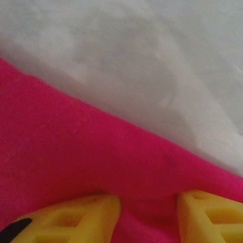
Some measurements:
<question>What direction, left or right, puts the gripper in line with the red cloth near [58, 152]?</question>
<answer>left</answer>
